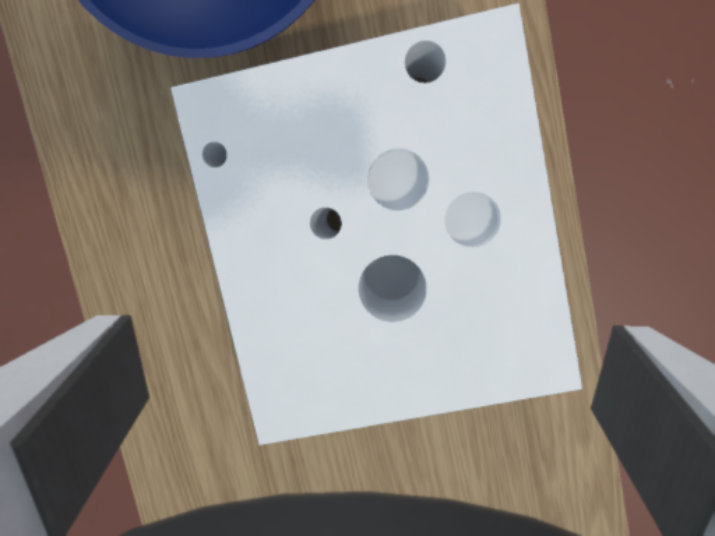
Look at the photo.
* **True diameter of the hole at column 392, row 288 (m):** 0.028m
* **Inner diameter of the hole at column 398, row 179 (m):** 0.024m
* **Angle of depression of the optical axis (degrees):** 82°
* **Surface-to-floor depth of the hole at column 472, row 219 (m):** 0.007m
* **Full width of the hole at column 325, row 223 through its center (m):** 0.013m
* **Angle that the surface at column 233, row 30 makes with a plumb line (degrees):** 45°
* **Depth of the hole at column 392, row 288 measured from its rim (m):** 0.047m
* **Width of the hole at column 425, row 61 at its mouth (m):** 0.016m
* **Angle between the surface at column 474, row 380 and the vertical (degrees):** 90°
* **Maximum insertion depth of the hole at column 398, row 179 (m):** 0.010m
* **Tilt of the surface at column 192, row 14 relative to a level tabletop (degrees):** 39°
